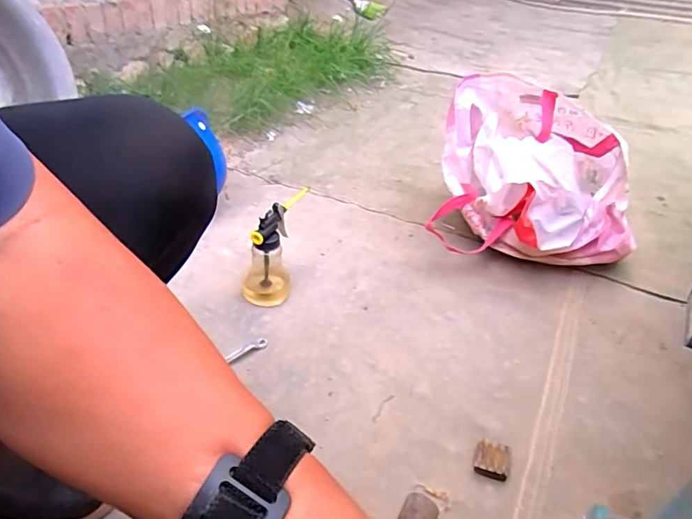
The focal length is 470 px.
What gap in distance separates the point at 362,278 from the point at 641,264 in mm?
554

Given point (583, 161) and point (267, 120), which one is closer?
point (583, 161)

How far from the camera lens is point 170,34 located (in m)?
1.598

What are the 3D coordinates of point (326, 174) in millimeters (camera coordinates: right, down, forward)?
(-47, -204, 1142)

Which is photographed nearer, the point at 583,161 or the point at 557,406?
the point at 557,406

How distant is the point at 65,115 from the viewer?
33.4 centimetres

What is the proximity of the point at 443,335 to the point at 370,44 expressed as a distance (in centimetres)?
139.7

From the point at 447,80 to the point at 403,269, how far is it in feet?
3.728

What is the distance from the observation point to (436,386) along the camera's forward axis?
2.167 feet

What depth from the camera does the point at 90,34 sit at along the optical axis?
134.1 cm

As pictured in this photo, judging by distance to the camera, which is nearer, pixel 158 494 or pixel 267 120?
pixel 158 494

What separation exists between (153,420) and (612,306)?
2.643 feet

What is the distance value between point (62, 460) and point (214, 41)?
1800 mm

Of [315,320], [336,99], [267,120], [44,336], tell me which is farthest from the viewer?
[336,99]

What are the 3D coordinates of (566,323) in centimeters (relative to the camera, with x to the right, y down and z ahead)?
(35.9, 10.4, 77.2)

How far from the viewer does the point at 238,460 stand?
205mm

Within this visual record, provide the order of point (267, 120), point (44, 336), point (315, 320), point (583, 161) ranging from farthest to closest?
point (267, 120) > point (583, 161) > point (315, 320) > point (44, 336)

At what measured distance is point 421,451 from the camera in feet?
1.915

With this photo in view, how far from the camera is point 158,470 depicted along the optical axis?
0.654ft

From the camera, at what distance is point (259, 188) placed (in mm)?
1088

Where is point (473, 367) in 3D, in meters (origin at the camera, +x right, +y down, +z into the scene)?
(0.185, 0.157, 0.688)

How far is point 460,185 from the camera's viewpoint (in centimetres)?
87.2

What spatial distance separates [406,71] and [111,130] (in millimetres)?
1711
